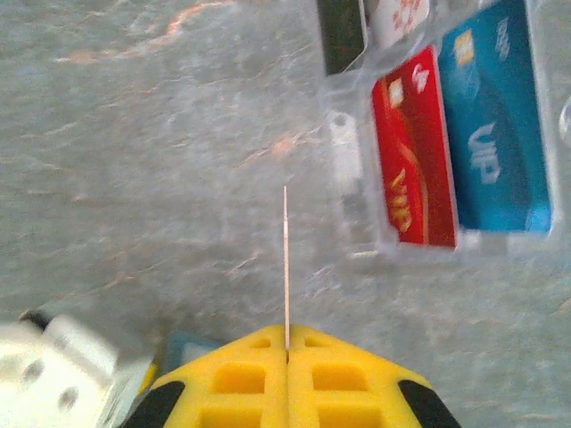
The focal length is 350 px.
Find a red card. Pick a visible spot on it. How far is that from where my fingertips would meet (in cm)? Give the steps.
Where the fingertips would meet: pixel (290, 342), depth ≈ 9.3 cm
Red card: pixel (415, 152), depth ≈ 15.7 cm
Ahead = object depth - fingertip depth = 15.7 - 9.3 = 6.4 cm
Right of the fingertips ≈ 5.7 cm
Down from the fingertips ≈ -6.2 cm
Distance = √(ahead² + right² + down²) = √(6.4² + 5.7² + (-6.2)²) = 10.6 cm
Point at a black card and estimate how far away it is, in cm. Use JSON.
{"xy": [339, 36], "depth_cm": 19.4}
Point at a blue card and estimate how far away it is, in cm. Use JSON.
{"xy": [495, 124], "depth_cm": 13.0}
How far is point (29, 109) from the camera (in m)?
0.265
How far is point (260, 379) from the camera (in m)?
0.072
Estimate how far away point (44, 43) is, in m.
0.259
